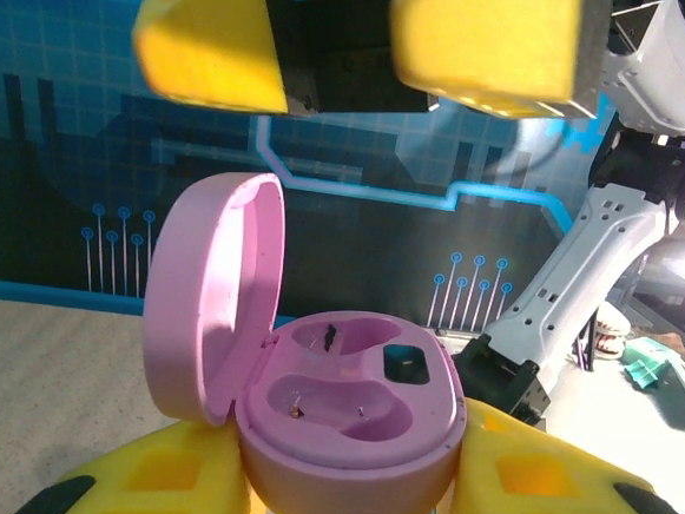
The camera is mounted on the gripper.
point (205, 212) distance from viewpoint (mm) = 64
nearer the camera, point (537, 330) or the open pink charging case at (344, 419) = open pink charging case at (344, 419)
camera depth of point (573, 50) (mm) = 88
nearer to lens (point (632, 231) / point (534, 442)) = point (534, 442)
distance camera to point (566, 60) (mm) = 89
